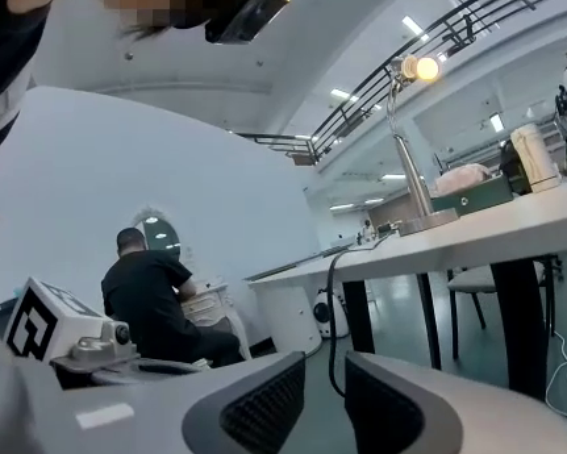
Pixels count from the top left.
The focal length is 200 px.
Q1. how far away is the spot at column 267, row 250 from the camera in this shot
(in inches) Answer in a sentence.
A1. The camera is separated from the spot at column 267, row 250 by 83.2 in.

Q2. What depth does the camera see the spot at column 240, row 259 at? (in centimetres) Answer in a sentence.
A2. The spot at column 240, row 259 is at a depth of 195.7 cm.

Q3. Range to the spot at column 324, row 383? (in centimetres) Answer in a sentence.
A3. In camera coordinates, the spot at column 324, row 383 has a depth of 94.9 cm.

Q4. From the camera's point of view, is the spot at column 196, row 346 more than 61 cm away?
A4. yes

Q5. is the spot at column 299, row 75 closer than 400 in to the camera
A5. yes

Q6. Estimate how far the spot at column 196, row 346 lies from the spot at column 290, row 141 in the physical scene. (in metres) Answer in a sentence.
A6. distance from the spot at column 290, row 141 to the spot at column 196, row 346 is roughly 5.491 m

